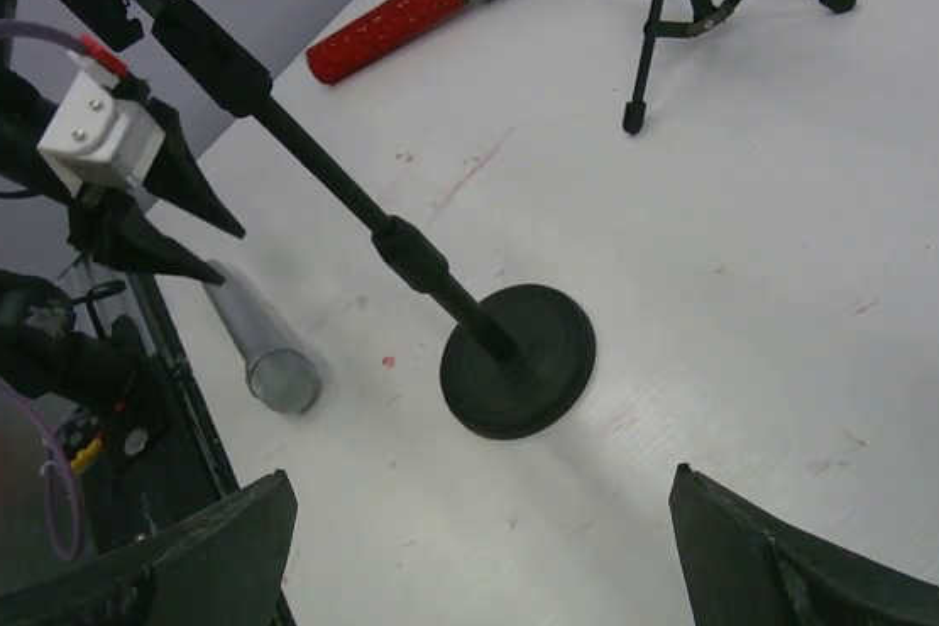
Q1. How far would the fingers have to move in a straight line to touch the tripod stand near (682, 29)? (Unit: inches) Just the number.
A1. 17.3

